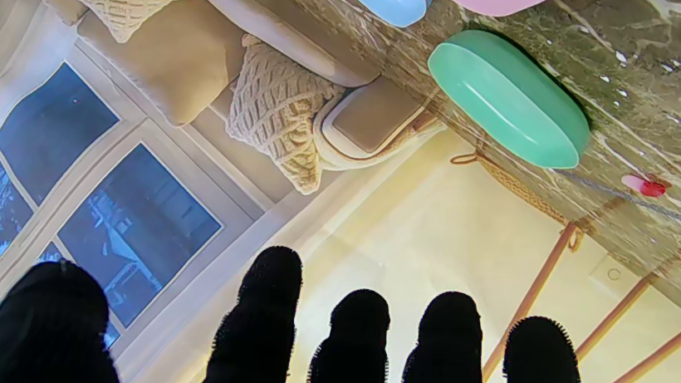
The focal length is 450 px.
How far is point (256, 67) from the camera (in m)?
0.74
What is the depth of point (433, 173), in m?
0.59
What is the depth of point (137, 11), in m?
0.82
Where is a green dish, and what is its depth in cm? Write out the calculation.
Pixel: (497, 85)
Edges: (447, 39), (578, 160)
Size in the image = √((578 − 447)² + (160 − 39)²) = 178 px
Actual size ≈ 12.2 cm
Depth = focal length × actual size ÷ size in the image = 450 × 12.2 ÷ 178 = 30.8 cm
